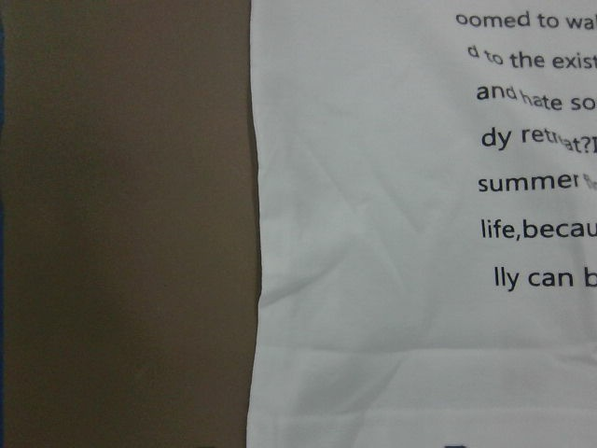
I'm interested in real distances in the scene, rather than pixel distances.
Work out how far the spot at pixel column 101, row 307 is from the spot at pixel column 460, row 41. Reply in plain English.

distance from the spot at pixel column 101, row 307 to the spot at pixel column 460, row 41 is roughly 220 millimeters

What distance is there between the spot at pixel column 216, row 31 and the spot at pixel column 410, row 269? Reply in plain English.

Measured in 3D, the distance from the spot at pixel column 216, row 31 to the spot at pixel column 410, row 269 is 155 millimeters.

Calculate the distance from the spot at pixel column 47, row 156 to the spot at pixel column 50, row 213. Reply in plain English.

The Euclidean distance from the spot at pixel column 47, row 156 to the spot at pixel column 50, row 213 measures 29 millimeters.

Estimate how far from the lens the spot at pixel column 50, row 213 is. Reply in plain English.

The camera sees the spot at pixel column 50, row 213 at a depth of 206 millimeters.

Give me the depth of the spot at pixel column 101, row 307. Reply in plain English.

The scene depth at the spot at pixel column 101, row 307 is 200 millimeters.

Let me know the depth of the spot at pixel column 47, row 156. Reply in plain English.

The camera is separated from the spot at pixel column 47, row 156 by 210 millimeters.

